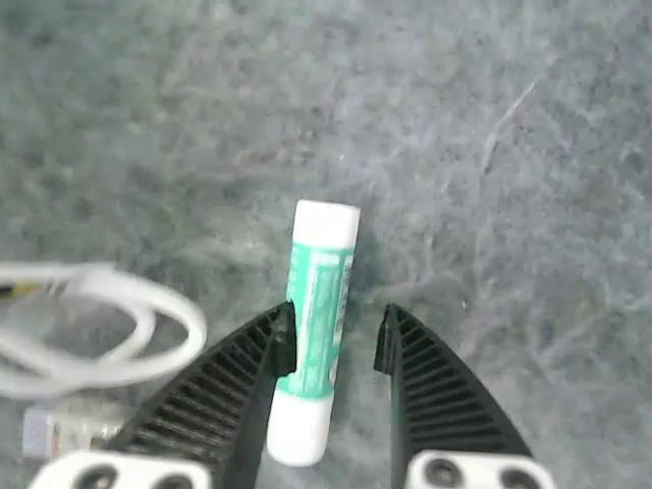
The depth of the glue stick at (318, 340) is 14 cm.
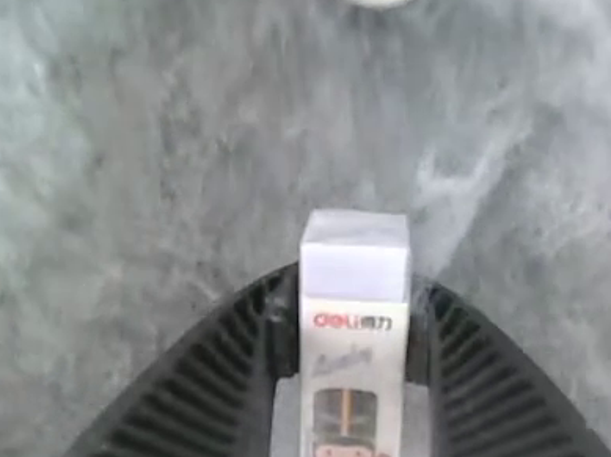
The depth of pixel (128, 186) is 18 cm.
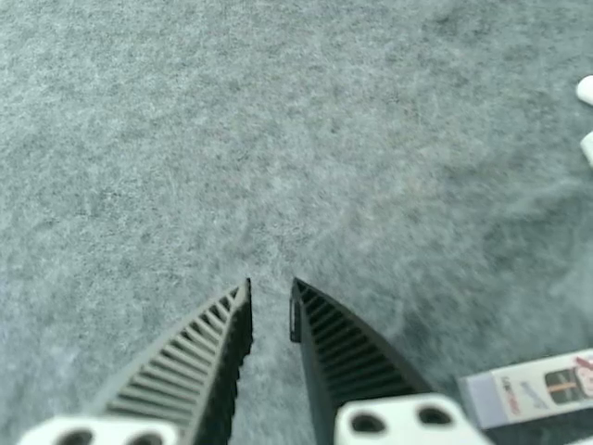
The depth of the packet at (533, 390) is 13 cm.
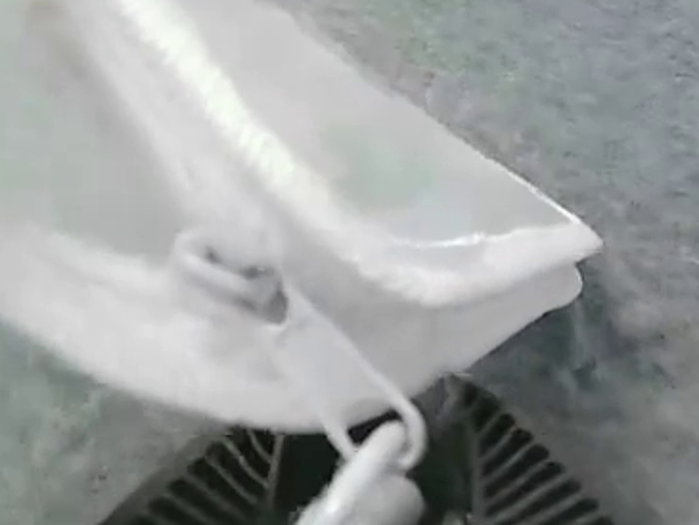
The depth of pixel (313, 366) is 12 cm.
